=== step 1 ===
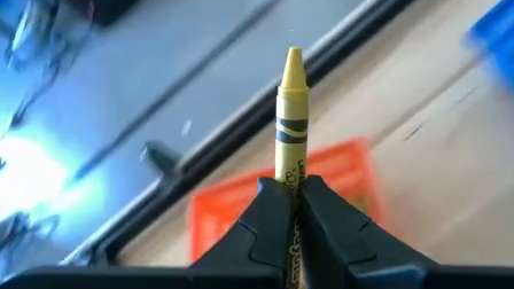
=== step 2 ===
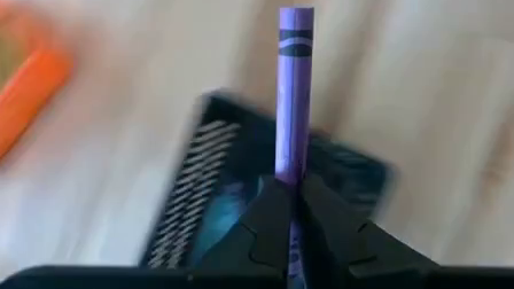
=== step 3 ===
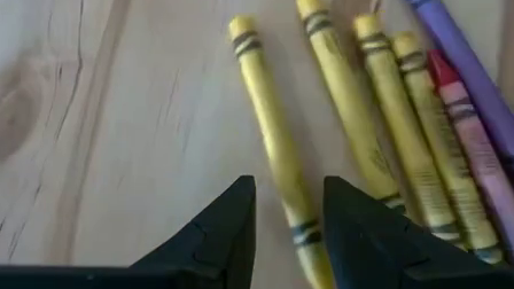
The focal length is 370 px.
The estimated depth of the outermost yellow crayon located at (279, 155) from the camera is eleven centimetres.
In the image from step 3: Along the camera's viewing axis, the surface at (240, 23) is twelve centimetres out.
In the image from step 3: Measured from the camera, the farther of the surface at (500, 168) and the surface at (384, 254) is the surface at (500, 168).
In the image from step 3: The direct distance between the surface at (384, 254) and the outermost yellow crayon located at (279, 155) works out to five centimetres.
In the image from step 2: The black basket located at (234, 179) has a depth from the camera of twenty-four centimetres.
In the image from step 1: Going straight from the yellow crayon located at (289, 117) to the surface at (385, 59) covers twenty-nine centimetres.
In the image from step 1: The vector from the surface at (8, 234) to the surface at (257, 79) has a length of one hundred sixty-seven centimetres.
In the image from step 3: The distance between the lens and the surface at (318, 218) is eleven centimetres.
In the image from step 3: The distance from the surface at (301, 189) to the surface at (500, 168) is six centimetres.
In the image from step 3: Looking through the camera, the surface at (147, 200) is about eleven centimetres away.
